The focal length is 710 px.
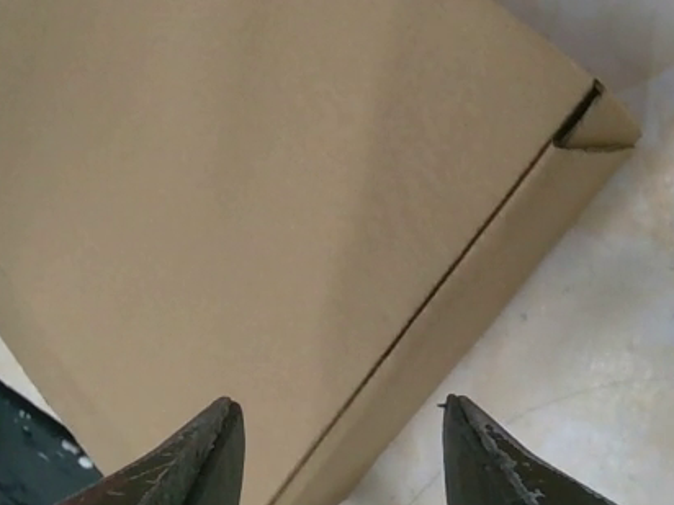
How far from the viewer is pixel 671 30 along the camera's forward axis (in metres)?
0.198

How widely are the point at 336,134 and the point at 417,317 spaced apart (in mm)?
54

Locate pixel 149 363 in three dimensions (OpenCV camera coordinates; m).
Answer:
(-0.064, 0.038, 0.242)

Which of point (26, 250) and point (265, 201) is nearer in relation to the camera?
point (265, 201)

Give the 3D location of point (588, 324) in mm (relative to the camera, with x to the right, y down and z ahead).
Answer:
(79, 23, 219)

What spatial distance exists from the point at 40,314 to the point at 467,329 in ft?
0.550

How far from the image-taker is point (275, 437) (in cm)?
21.1

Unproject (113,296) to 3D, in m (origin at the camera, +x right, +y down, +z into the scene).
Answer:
(-0.078, 0.016, 0.250)

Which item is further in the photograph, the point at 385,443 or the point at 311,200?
the point at 385,443

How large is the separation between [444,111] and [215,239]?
0.083 m

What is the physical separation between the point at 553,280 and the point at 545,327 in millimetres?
16

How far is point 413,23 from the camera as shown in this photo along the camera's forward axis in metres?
0.178

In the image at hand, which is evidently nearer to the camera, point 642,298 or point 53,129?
point 642,298

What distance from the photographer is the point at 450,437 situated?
135mm

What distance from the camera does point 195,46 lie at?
0.219m

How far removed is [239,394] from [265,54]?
101 mm

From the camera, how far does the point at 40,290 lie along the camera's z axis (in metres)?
0.275

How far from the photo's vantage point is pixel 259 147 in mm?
207

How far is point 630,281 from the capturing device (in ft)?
0.690

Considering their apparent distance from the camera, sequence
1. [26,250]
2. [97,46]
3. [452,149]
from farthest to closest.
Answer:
[26,250]
[97,46]
[452,149]

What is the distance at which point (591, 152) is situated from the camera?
177mm

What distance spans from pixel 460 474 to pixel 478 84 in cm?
9.2

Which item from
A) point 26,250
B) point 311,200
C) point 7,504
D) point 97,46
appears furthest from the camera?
point 7,504
